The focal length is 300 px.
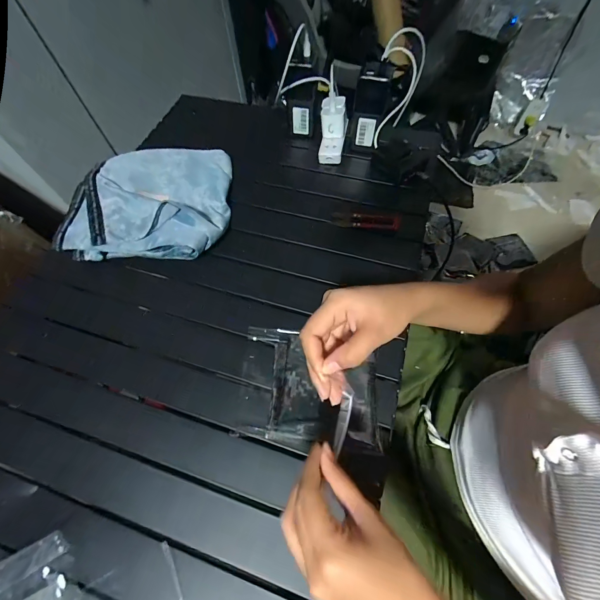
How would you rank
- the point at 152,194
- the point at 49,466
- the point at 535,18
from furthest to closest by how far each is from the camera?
1. the point at 535,18
2. the point at 152,194
3. the point at 49,466

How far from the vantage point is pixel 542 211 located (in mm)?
1056

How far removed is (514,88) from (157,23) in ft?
4.248

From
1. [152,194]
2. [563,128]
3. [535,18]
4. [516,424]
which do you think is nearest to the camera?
[516,424]

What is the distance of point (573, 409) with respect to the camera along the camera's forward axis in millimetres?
207

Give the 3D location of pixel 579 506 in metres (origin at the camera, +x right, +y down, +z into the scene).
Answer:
(0.182, 0.135, 0.195)

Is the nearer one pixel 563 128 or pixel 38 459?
pixel 38 459

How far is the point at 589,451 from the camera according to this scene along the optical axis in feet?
0.614

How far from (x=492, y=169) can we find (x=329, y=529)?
4.304ft

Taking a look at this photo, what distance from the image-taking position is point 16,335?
431 mm

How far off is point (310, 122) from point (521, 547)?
0.674 metres

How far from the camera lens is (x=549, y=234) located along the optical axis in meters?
1.021

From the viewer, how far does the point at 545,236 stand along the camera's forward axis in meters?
1.026

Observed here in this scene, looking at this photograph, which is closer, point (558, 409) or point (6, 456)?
point (558, 409)

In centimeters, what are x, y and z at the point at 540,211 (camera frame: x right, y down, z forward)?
(85.0, -31.3, 105.6)

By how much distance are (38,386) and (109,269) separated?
0.188 m

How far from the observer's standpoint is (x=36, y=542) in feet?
1.030

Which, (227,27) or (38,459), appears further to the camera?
(227,27)

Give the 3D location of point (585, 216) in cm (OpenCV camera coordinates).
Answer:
(97.6, -28.6, 102.2)

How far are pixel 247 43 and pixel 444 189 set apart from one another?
85.9cm

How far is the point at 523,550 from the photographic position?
278 mm

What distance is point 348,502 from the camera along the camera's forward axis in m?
0.218

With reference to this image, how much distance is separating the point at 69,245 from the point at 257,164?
1.128ft
